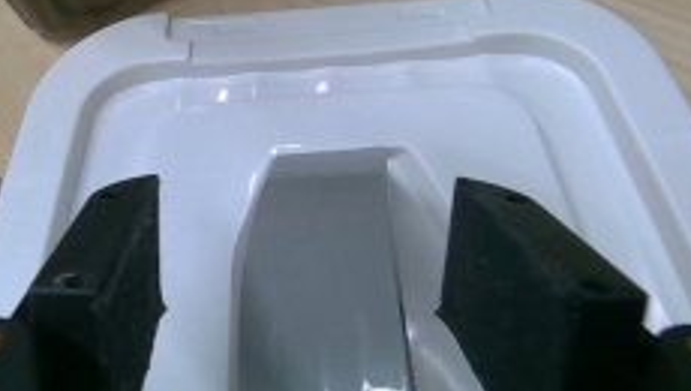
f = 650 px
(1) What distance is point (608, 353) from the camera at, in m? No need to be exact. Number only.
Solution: 0.07
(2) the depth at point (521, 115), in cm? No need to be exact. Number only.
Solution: 19
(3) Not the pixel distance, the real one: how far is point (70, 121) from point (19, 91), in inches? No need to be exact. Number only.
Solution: 3
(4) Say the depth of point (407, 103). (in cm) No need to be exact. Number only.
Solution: 18
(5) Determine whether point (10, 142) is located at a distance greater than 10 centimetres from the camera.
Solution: Yes.
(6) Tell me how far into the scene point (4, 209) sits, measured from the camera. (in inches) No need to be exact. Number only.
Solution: 6
